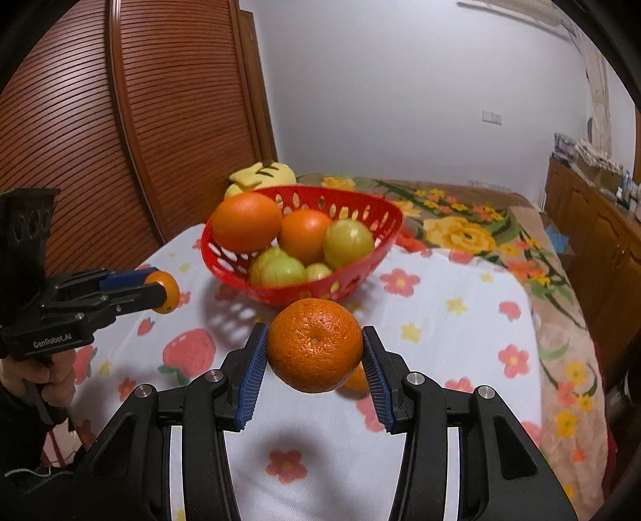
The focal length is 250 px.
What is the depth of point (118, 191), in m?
0.639
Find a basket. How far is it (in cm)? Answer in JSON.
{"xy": [383, 219], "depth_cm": 30.4}
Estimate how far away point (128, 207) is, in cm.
69.6
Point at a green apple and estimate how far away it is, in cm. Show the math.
Position in the image: (348, 241)
Edge pixels: (323, 251), (368, 230)
Size in the image = √((368 - 323)² + (251 - 230)²) = 50 px
Physical size ≈ 5.7 cm
Distance from the camera = focal length × physical size / size in the image = 250 × 5.7 / 50 = 28.5 cm
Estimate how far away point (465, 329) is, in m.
0.238
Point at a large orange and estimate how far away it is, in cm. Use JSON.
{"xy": [315, 339], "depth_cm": 9.9}
